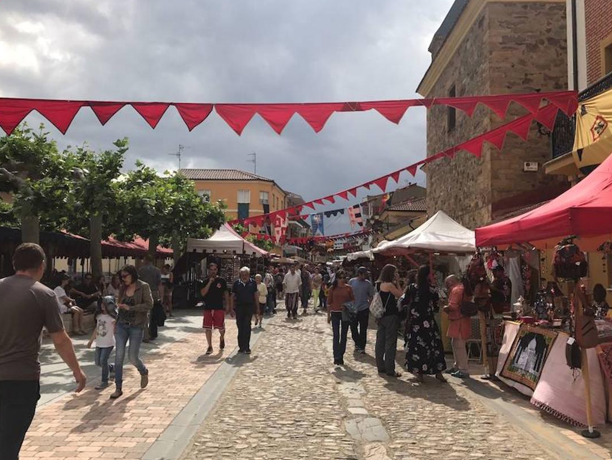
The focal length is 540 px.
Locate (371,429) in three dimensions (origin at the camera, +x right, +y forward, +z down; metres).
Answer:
(0.67, 5.45, 2.02)

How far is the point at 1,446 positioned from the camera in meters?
3.18

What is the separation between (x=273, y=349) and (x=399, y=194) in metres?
40.4

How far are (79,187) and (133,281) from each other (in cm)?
550

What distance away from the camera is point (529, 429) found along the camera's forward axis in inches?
214

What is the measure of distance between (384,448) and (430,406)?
5.87 feet

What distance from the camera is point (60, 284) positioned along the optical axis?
11919 mm

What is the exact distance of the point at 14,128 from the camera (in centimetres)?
678

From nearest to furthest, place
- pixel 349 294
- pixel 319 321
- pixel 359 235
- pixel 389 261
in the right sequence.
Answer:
pixel 349 294, pixel 319 321, pixel 389 261, pixel 359 235

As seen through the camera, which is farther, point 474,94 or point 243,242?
point 243,242

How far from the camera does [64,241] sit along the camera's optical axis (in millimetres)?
15534

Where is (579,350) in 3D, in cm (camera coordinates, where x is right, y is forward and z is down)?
(273, 534, 120)

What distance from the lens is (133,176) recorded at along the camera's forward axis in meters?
16.8

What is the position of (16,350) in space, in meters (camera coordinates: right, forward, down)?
(-1.74, 3.24, 0.73)

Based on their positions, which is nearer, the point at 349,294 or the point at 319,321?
the point at 349,294

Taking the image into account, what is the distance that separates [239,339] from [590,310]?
21.8 feet

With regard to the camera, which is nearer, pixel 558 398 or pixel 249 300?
pixel 558 398

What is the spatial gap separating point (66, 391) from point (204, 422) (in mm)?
2382

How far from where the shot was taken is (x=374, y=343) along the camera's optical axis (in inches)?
484

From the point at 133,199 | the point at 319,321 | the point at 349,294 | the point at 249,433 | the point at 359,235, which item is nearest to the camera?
the point at 249,433

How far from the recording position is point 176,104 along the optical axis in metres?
7.08

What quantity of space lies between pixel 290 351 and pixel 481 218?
26.6 ft

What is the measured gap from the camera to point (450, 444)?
16.3 ft
